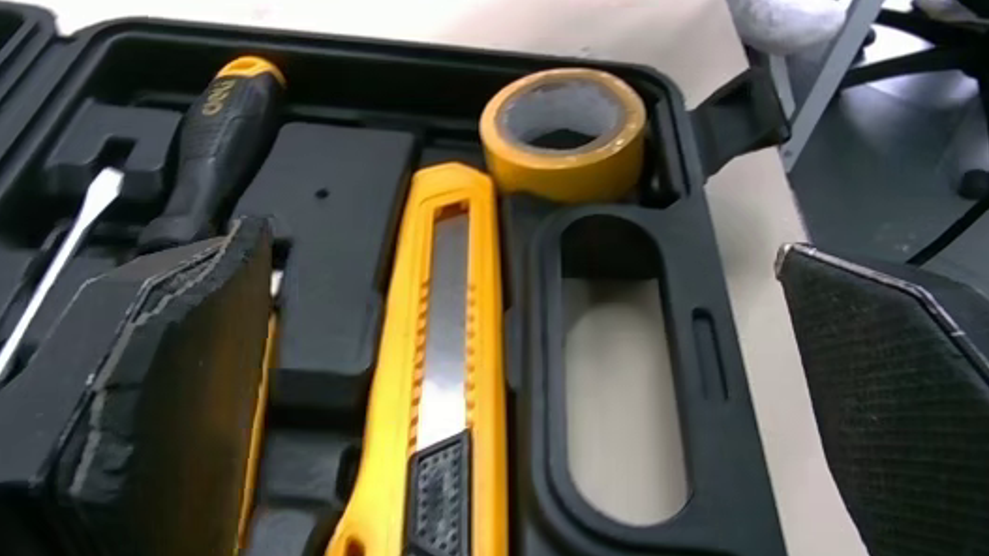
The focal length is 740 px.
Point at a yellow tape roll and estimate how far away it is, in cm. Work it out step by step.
Pixel: (563, 130)
Edge pixels: (481, 135), (642, 135)
Apparent span = 642 - 481 = 161 px
Physical span ≈ 4.2 cm
Distance from the camera = focal length · physical span / apparent span = 740 · 4.2 / 161 = 19.3 cm
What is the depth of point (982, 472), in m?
0.062
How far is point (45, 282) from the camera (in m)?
0.168
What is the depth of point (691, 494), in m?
0.140
